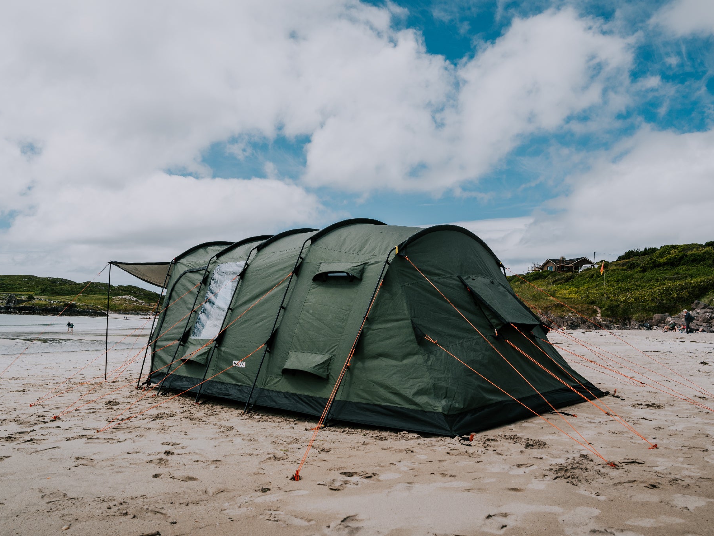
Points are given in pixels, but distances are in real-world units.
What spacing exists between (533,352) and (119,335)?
30913mm

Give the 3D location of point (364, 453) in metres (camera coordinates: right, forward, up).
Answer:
(0.08, 4.94, -2.07)

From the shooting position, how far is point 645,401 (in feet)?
25.1

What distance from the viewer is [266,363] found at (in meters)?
7.02

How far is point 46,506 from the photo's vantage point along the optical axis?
3.48 metres

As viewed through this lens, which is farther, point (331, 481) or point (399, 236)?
point (399, 236)

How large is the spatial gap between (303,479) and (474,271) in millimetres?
4653

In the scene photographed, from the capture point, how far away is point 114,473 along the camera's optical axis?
14.0 feet

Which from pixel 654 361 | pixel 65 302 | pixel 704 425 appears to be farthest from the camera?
pixel 65 302

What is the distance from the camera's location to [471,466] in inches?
177

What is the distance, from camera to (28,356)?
1626 centimetres

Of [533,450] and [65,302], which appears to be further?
[65,302]

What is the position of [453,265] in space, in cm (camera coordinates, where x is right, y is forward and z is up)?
(155, 721, 4)

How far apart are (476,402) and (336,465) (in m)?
2.19

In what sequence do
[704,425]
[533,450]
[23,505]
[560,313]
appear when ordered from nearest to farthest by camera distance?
[23,505] → [533,450] → [704,425] → [560,313]

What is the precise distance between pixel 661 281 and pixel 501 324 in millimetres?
36519

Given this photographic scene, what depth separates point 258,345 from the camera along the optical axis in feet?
23.7

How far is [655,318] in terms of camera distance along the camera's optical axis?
28351 millimetres

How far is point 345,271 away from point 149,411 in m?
4.02

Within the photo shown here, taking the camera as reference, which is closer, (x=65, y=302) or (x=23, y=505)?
(x=23, y=505)

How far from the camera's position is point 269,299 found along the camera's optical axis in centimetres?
748

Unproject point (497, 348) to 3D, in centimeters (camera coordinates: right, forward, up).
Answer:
(207, 661, -118)

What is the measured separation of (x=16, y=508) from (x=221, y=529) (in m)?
1.75
